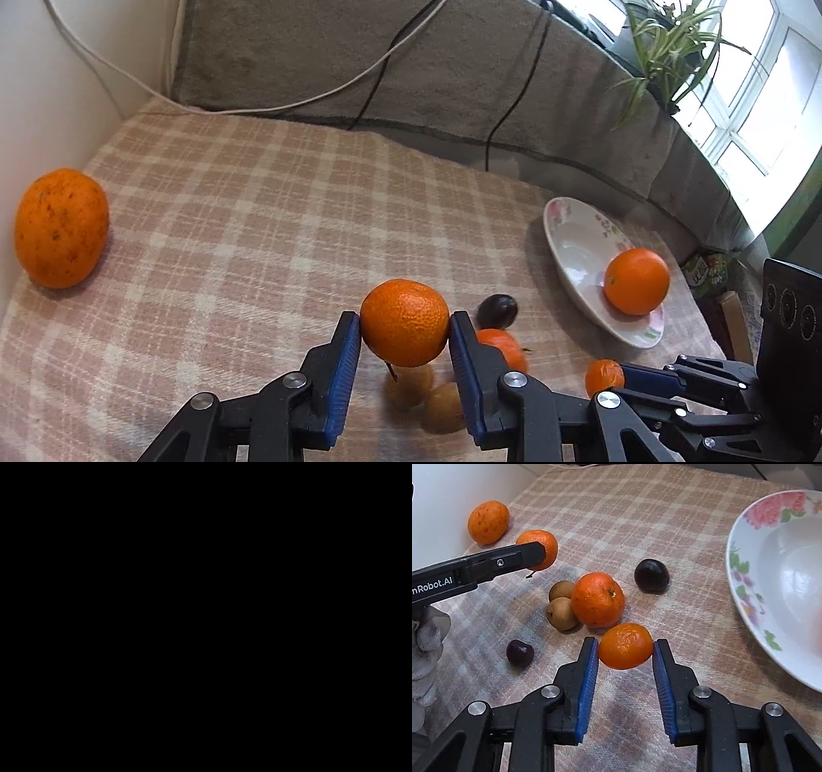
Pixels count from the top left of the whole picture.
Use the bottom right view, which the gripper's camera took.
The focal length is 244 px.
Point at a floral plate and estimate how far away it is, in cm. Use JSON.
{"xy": [772, 555], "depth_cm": 16.3}
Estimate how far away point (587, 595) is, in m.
0.166
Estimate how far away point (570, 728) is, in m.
0.062
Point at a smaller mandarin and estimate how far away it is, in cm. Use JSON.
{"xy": [626, 646], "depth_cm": 11.2}
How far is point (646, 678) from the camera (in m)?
0.152
